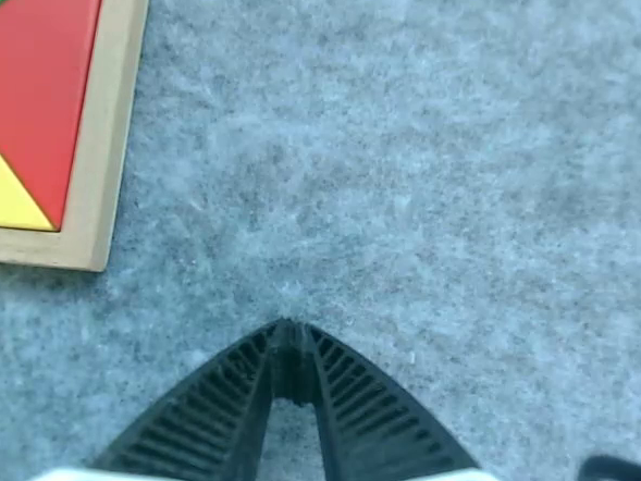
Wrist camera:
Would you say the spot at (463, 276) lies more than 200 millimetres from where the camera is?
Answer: No.
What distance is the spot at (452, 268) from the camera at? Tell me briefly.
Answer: Approximately 130 millimetres.
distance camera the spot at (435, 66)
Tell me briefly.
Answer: Estimated at 138 millimetres.
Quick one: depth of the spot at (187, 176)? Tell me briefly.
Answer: Close to 140 millimetres.
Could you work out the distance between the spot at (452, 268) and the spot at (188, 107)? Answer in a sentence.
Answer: I get 87 millimetres.
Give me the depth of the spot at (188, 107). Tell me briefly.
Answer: 143 millimetres from the camera.
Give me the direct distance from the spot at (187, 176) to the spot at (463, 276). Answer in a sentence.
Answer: That's roughly 81 millimetres.
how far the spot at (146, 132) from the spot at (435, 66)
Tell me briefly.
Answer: Estimated: 85 millimetres.
